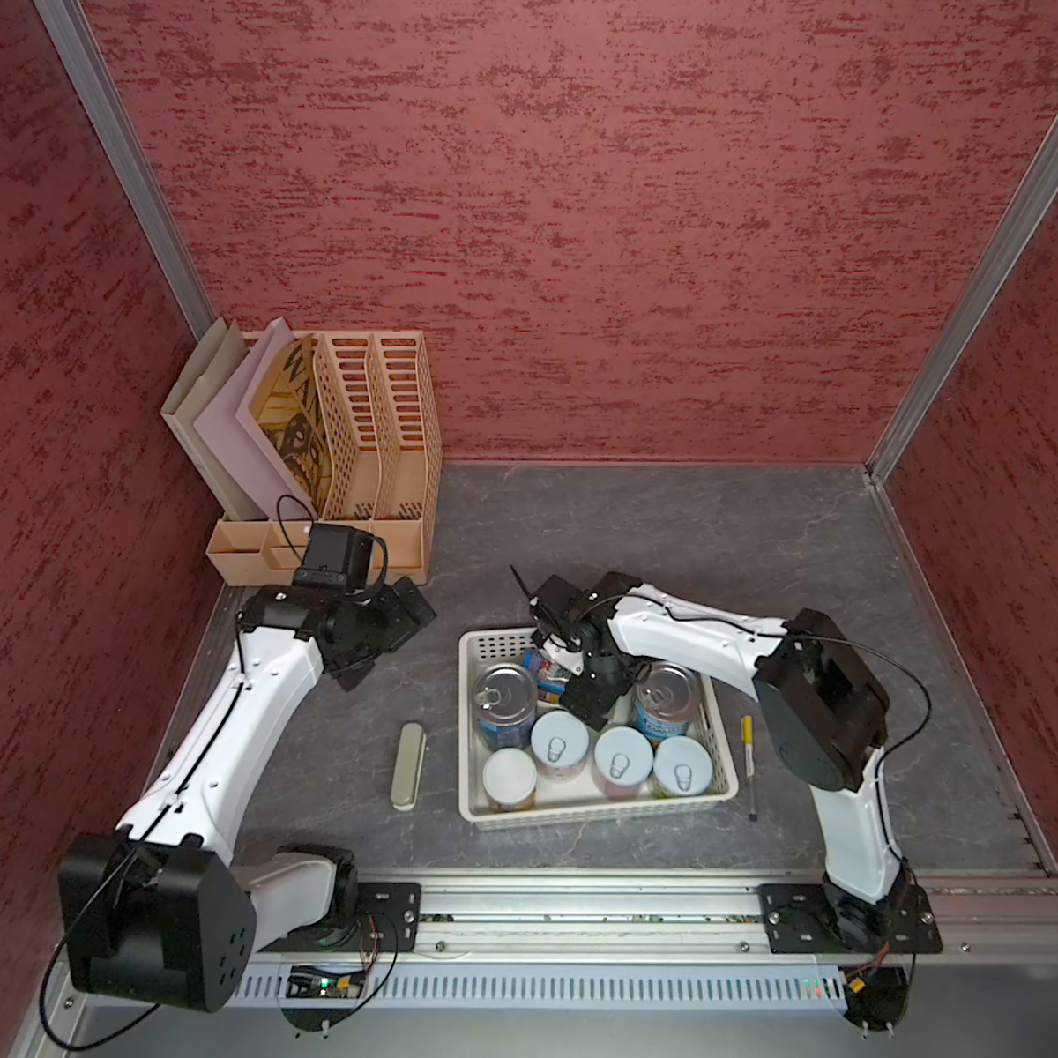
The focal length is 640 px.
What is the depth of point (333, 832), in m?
0.818
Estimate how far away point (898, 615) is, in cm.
103.0
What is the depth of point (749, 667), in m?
0.537
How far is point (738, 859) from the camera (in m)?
0.802
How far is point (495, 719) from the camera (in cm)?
79.8
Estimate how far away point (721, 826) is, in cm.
82.5
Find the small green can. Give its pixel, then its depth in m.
(683, 769), 0.811 m
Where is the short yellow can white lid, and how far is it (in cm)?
(510, 778), 79.0 cm
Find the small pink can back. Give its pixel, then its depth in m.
(622, 756), 0.819 m
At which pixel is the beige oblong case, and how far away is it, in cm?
(409, 771), 83.0 cm
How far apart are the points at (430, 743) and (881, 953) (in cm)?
59.7
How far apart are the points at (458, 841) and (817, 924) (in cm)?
43.6
